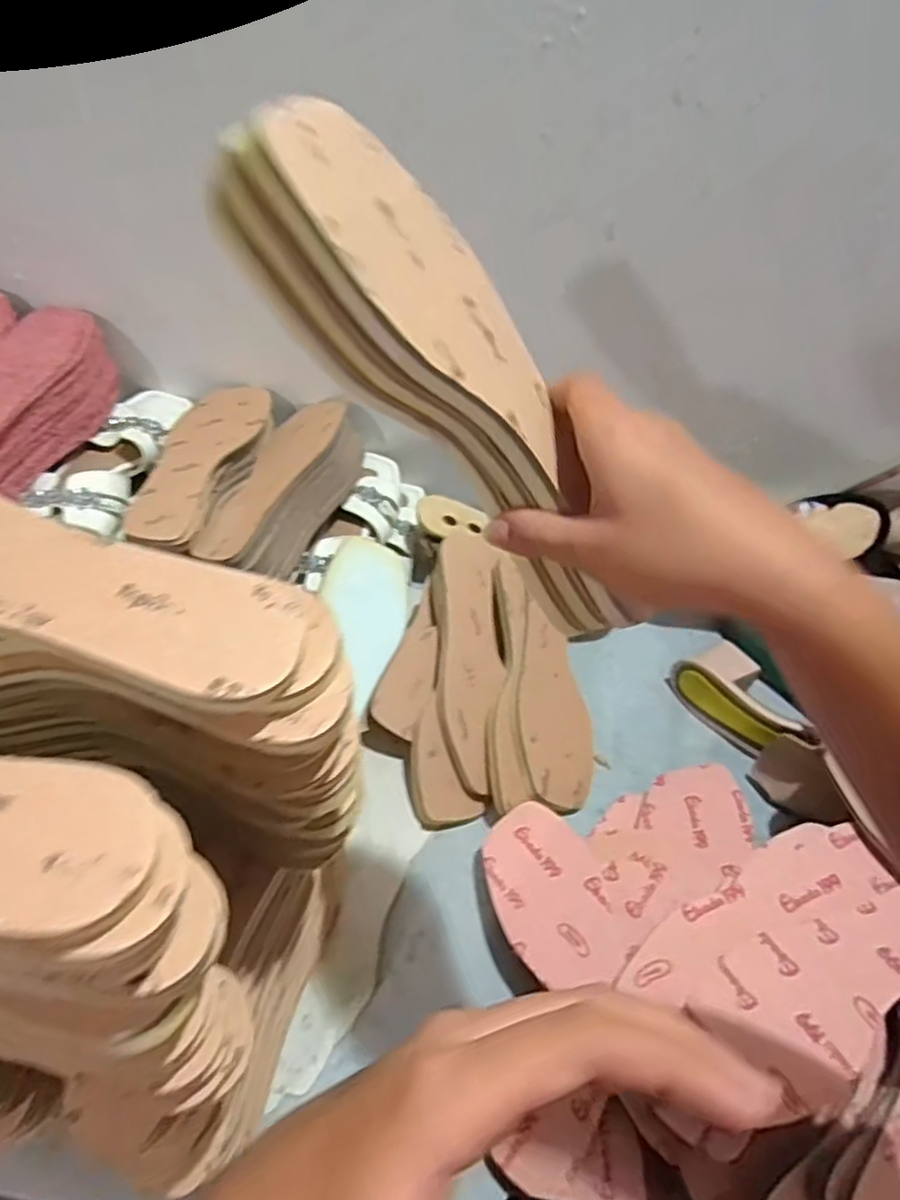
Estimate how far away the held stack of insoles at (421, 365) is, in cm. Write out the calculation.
Edge pixels: (237, 126), (632, 620)
Real size: about 25.7 cm
Apparent size = sqrt((632 - 237)^2 + (620 - 126)^2) = 633 px
Focal length: about 720 px
Depth = focal length * real size / apparent size = 720 * 25.7 / 633 = 29.2 cm
